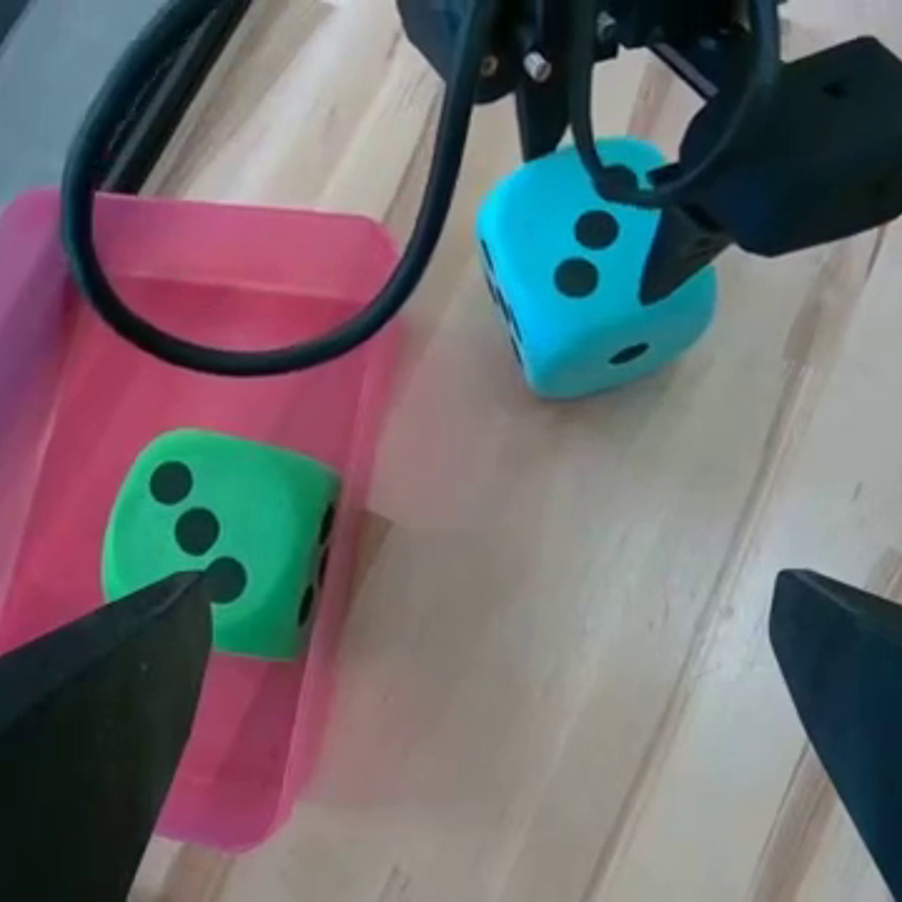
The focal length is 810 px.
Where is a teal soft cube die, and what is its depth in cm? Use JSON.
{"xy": [562, 239], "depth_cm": 31.5}
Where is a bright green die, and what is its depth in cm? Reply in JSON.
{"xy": [229, 499], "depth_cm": 30.3}
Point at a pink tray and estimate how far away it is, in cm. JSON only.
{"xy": [246, 276], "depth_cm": 40.8}
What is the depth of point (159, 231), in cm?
37.9
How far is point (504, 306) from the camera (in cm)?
33.3
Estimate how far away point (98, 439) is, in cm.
40.7
